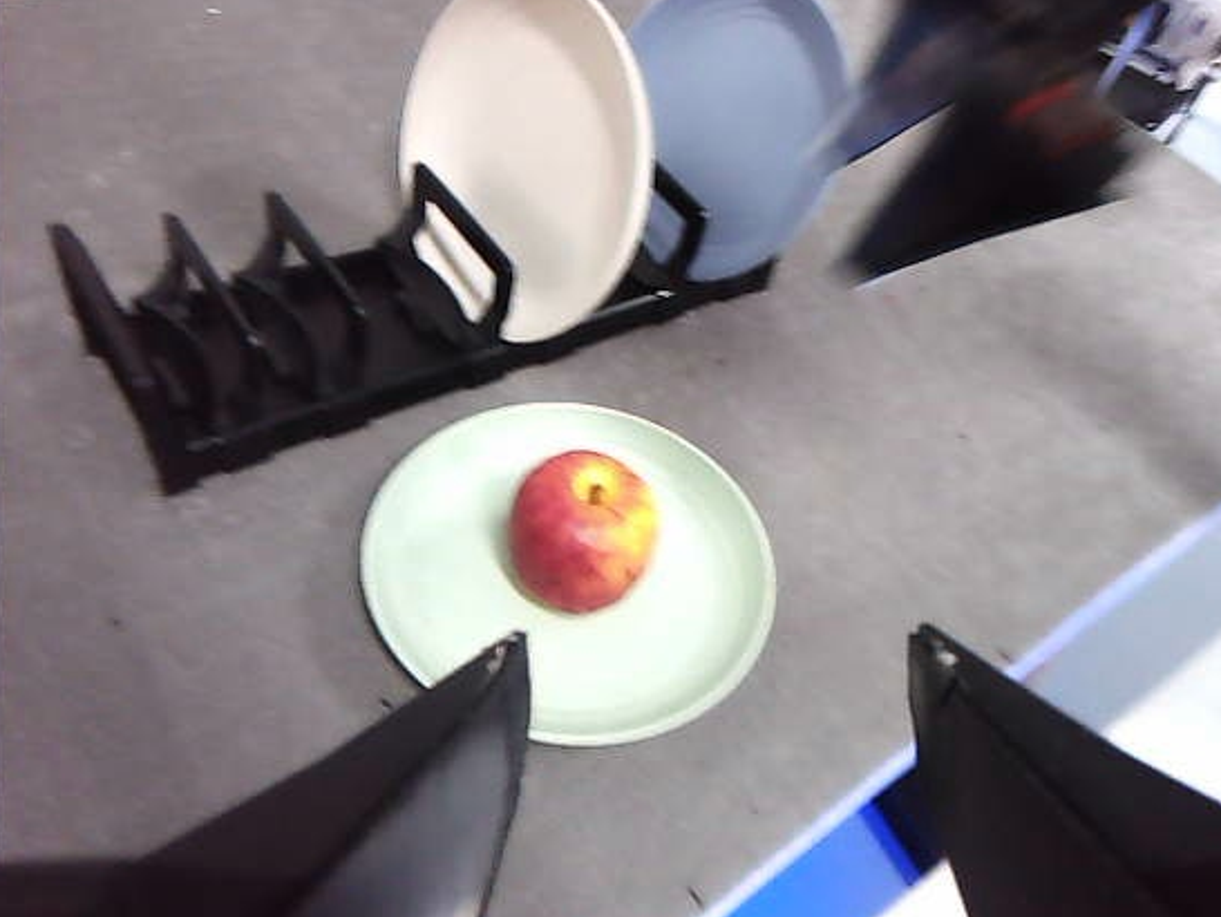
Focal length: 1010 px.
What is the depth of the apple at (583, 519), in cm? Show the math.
Actual size ≈ 7.7 cm
Opposite edges: (583, 450), (583, 611)
Size in the image = 611 - 450 = 161 px
Distance from the camera = focal length · actual size / size in the image = 1010 · 7.7 / 161 = 48.3 cm
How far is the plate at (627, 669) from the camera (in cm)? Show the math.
Actual size ≈ 20.4 cm
Opposite edges: (387, 478), (754, 661)
Size in the image = √((754 - 387)² + (661 - 478)²) = 410 px
Distance from the camera = focal length · actual size / size in the image = 1010 · 20.4 / 410 = 50.3 cm
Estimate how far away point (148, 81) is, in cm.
69.5
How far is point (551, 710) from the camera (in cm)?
46.6
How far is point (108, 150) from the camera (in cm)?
64.3
